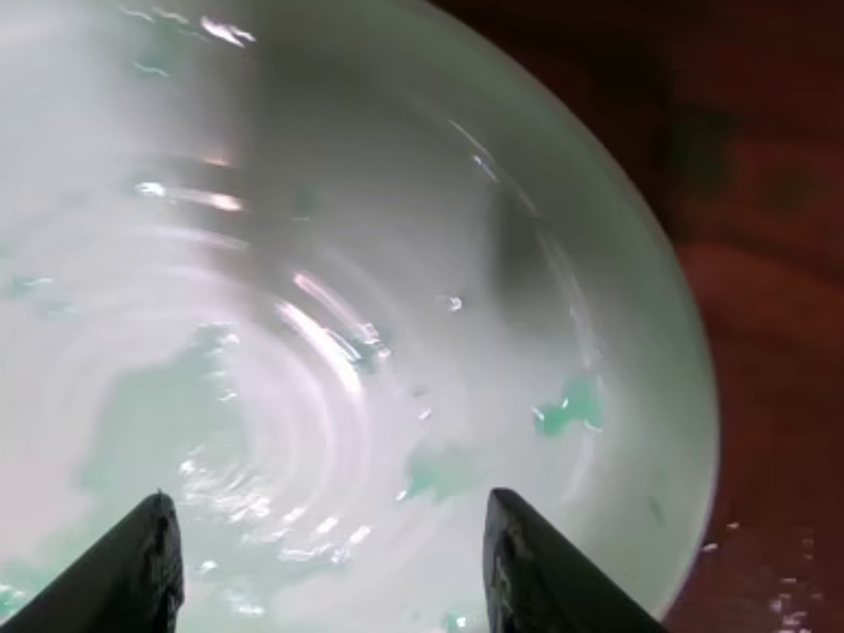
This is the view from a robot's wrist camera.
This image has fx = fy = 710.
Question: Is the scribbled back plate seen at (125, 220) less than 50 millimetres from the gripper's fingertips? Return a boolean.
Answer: False

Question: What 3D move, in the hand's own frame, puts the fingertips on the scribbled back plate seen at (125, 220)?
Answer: 40 millimetres left, 25 millimetres up, 64 millimetres forward

